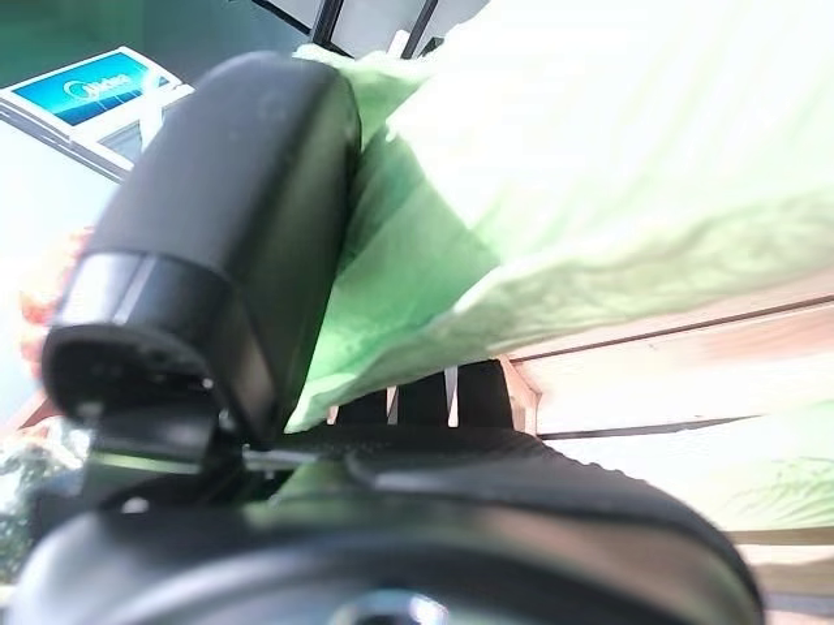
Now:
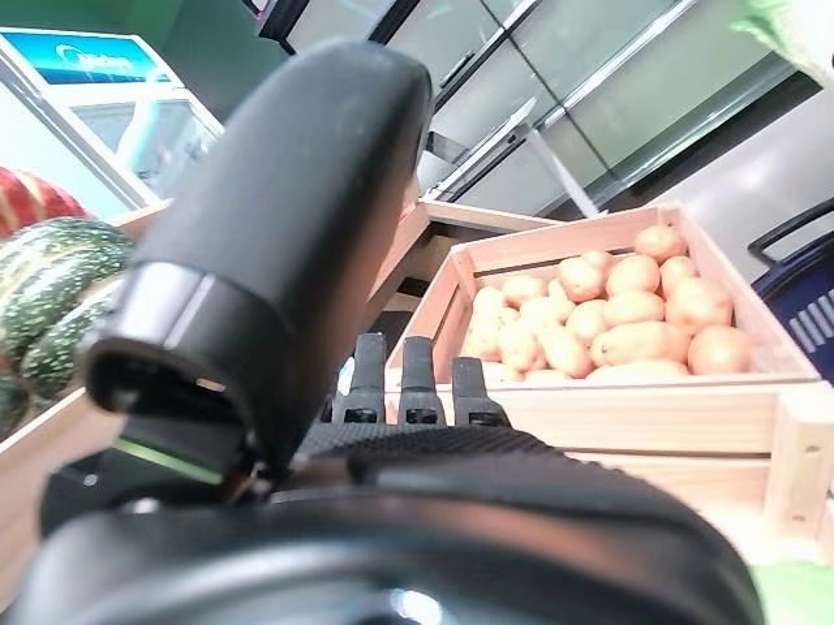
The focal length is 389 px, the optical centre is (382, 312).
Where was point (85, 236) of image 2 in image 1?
hidden
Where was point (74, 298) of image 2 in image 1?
hidden
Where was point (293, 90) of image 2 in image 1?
moved
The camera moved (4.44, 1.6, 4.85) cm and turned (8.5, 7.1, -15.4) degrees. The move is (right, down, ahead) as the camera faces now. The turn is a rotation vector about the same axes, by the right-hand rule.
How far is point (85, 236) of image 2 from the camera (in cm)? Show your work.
Same point in image 1: hidden, so can't triangulate
Estimated depth ≈ 29.9 cm
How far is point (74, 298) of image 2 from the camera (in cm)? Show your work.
Same point in image 1: hidden, so can't triangulate
Estimated depth ≈ 26.1 cm
